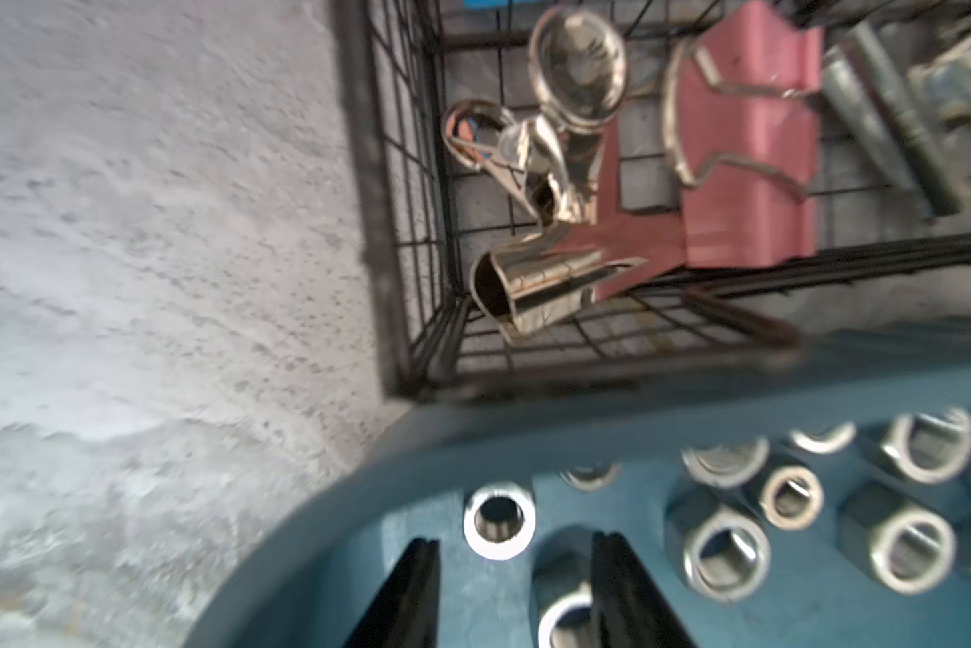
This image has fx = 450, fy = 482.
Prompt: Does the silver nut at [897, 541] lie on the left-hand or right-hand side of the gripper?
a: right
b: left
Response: a

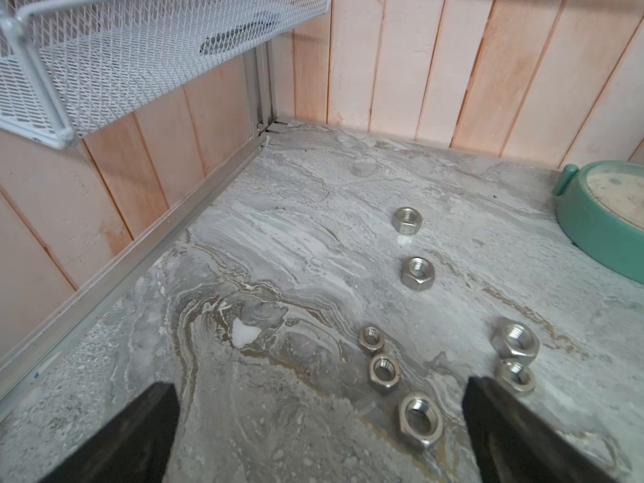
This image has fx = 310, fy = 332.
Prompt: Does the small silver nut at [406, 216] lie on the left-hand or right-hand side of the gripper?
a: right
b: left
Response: a

